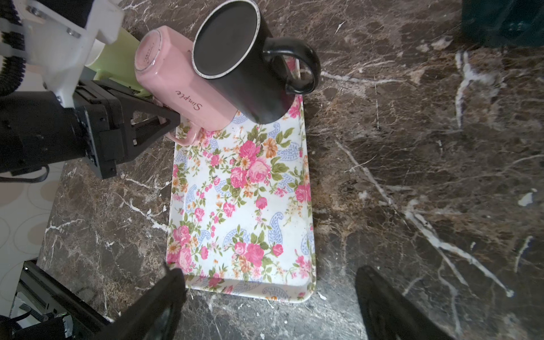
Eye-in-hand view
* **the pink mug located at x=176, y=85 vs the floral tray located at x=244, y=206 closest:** The pink mug.
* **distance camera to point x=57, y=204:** 0.488 m.
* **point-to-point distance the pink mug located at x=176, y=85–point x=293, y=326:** 0.269 m.
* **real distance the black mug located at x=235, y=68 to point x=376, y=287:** 0.168 m.
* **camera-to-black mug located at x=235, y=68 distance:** 0.162 m.
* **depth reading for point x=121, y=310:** 0.314 m.
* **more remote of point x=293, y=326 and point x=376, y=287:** Point x=293, y=326.
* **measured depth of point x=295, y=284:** 0.201 m.
